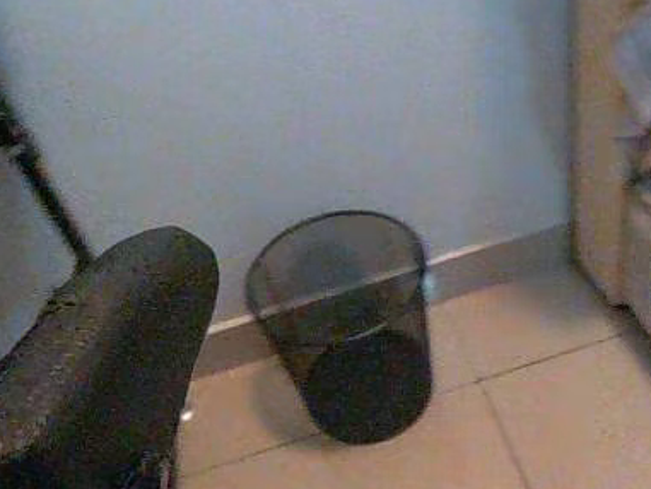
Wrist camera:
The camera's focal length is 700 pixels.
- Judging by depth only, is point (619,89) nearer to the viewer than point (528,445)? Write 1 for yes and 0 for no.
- 1
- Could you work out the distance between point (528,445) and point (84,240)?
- 655 millimetres
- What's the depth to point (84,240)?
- 934 millimetres
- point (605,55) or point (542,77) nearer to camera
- point (605,55)
